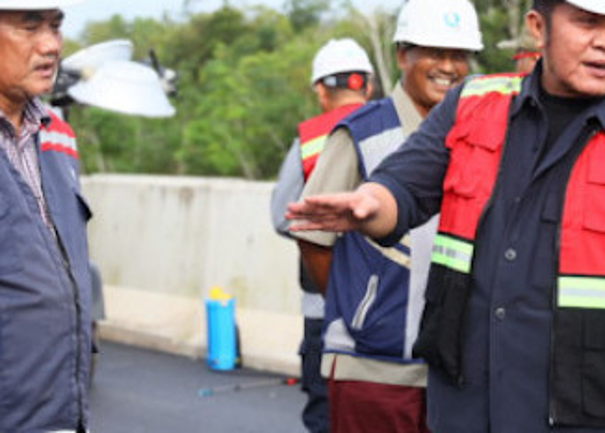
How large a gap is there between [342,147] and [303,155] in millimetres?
598

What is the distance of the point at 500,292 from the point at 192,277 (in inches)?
411

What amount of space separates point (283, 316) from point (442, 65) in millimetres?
7369

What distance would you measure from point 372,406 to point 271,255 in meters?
8.02

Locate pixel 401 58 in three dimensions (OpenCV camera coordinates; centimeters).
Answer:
(38, -61, 525)

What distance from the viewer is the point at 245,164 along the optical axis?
28.3 m

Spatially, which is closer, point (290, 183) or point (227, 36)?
point (290, 183)

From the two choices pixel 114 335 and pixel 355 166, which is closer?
pixel 355 166

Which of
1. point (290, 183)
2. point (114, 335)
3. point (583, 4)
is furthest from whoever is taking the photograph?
point (114, 335)

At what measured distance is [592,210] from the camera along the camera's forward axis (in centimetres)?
345

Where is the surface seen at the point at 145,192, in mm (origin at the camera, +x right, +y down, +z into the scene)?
(-1664, -258, 14726)

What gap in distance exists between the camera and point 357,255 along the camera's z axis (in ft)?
15.7

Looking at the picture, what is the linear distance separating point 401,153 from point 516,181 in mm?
420

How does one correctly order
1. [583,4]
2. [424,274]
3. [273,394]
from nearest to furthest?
1. [583,4]
2. [424,274]
3. [273,394]

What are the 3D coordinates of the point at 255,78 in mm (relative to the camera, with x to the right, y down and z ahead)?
(-1037, -3027, 30264)

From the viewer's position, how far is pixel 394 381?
4708mm

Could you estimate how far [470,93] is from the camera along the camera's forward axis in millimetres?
3872

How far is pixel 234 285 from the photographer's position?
1316cm

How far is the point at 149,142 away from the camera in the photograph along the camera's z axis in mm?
32036

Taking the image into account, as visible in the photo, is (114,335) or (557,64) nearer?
(557,64)

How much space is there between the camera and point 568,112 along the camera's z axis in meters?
3.65

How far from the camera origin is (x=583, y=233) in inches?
135

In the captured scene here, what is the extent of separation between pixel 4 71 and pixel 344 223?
1018 millimetres
